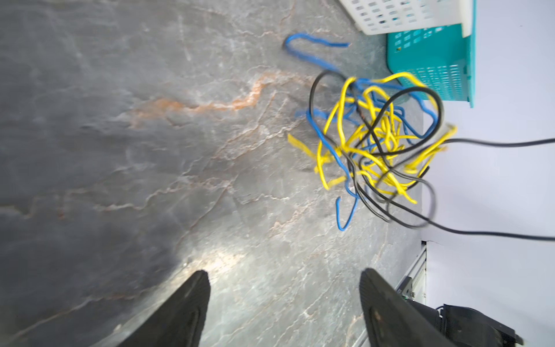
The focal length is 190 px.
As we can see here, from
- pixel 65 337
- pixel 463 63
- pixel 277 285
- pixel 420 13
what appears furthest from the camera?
pixel 463 63

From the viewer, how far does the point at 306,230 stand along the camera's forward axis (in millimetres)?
185

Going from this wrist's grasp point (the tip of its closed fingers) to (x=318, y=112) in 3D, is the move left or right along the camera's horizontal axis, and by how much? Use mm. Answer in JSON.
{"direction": "right", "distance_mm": 38}

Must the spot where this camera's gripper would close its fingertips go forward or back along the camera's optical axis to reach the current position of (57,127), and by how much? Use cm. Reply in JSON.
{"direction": "back", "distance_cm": 1.8}

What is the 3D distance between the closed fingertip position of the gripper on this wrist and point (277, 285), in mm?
74

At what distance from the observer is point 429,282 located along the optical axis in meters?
0.611

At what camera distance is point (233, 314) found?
13.1 centimetres

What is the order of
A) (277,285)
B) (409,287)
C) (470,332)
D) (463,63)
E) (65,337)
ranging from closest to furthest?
1. (65,337)
2. (277,285)
3. (463,63)
4. (470,332)
5. (409,287)

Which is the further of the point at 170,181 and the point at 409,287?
the point at 409,287

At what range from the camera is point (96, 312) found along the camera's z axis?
0.275 ft

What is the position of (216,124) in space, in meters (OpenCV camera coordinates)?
(-0.040, -0.027, 0.121)

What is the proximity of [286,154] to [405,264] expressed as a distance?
44.2 centimetres

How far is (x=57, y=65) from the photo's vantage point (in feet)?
0.247

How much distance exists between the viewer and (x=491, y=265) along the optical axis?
0.518 m

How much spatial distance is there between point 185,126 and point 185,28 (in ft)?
0.166

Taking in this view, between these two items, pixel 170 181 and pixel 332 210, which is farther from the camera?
pixel 332 210

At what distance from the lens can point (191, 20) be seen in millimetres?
110

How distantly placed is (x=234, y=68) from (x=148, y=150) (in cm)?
7.2

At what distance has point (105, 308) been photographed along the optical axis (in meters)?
0.086

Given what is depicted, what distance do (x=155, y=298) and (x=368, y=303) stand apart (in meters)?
0.103

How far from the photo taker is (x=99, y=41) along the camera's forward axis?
84 millimetres

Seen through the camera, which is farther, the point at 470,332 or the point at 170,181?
the point at 470,332

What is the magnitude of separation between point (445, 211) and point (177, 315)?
72.0cm

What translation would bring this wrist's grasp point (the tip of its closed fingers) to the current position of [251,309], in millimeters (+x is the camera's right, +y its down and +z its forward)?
(-21, 43, 47)

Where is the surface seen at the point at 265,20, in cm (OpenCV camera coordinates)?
(-1.2, -10.6, 14.7)

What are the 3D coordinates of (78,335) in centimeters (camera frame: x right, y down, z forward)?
(-8.3, 6.3, 8.0)

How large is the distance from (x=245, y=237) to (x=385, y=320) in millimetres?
90
